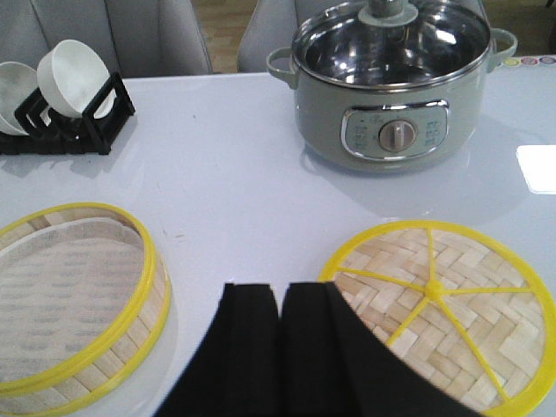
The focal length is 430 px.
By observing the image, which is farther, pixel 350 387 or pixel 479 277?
pixel 479 277

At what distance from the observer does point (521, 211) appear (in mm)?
510

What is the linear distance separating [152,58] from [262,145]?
43.4 cm

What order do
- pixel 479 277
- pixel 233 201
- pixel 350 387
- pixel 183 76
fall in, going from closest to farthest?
pixel 350 387
pixel 479 277
pixel 233 201
pixel 183 76

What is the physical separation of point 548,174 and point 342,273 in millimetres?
304

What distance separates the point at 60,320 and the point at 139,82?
1.715 feet

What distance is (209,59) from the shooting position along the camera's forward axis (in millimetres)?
835

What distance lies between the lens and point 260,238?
52.5 centimetres

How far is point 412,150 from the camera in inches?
19.98

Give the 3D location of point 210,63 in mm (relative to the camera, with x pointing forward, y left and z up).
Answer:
(836, 130, 281)

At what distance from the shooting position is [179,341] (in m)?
0.44

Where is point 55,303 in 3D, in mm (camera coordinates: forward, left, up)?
(455, 231, -98)

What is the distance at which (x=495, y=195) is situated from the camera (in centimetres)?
53.0

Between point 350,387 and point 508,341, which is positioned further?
point 508,341

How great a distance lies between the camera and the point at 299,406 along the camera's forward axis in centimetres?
7.5

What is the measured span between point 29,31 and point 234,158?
0.61 m

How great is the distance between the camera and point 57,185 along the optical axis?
2.102 feet

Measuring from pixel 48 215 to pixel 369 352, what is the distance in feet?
1.66

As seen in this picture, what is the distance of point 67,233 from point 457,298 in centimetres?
43.1

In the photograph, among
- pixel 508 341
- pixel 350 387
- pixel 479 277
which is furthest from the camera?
pixel 479 277

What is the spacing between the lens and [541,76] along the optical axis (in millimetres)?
686

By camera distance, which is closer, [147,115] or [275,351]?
[275,351]

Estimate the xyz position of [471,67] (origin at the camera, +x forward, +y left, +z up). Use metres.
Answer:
(0.475, -0.211, 0.154)
